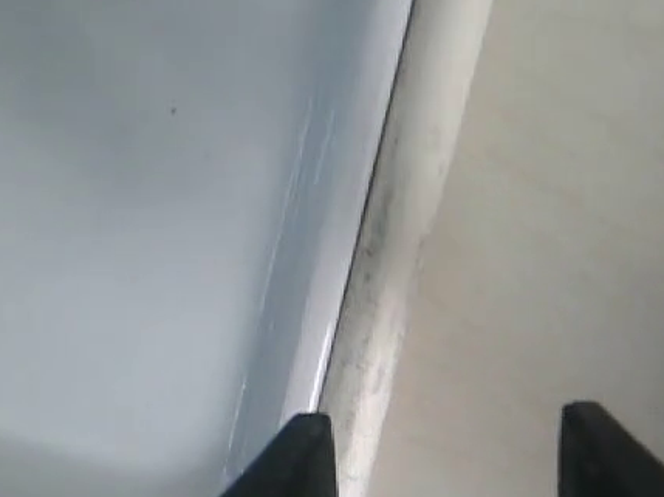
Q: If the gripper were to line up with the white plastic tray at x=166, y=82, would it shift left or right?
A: left
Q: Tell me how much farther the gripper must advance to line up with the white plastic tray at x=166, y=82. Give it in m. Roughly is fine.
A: 0.07
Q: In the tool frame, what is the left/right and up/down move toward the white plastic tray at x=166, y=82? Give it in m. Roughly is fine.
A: left by 0.06; up by 0.05
